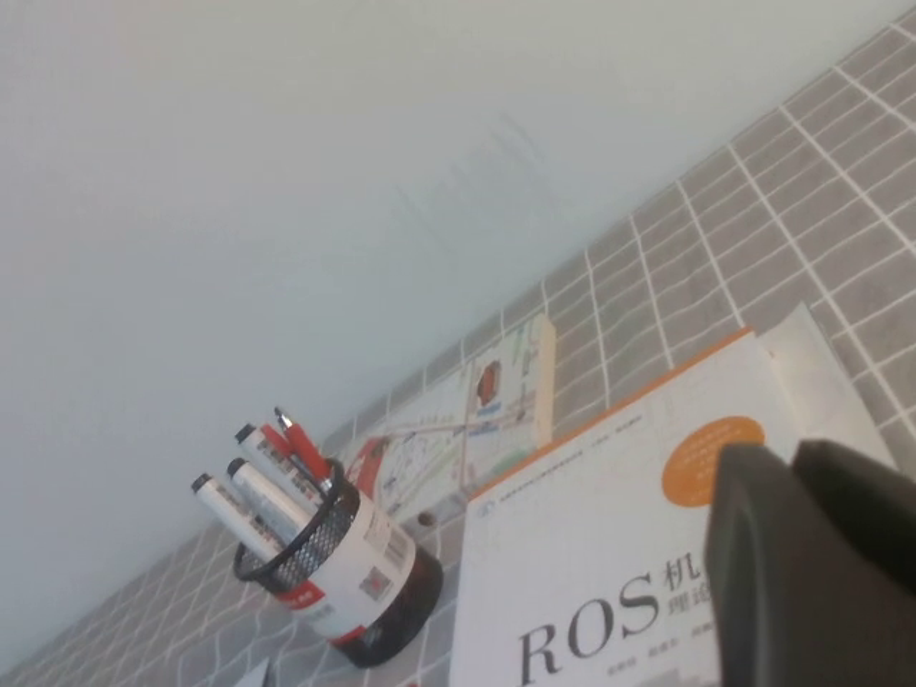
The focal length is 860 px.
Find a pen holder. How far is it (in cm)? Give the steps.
Location: (344, 573)
Opposite edges: (300, 532), (410, 639)
Apparent size = sqrt((410 - 300)**2 + (639 - 532)**2) = 153 px
Physical size ~ 9.6 cm
Distance from the camera = focal length * physical size / apparent size = 860 * 9.6 / 153 = 54.0 cm
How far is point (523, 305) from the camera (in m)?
0.795
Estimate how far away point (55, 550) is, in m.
1.036
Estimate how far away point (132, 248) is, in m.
0.836
